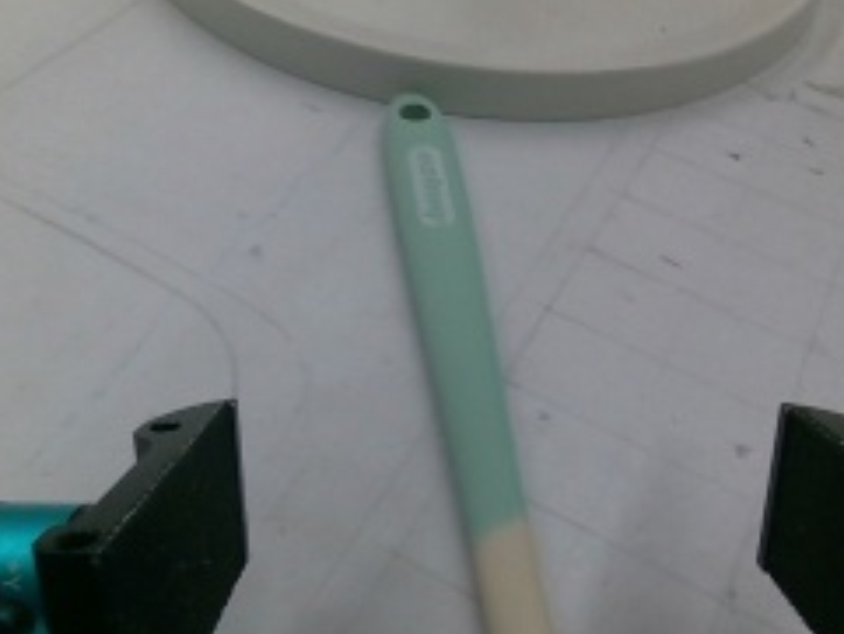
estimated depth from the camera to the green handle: 15.1 cm
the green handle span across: 1.2 cm
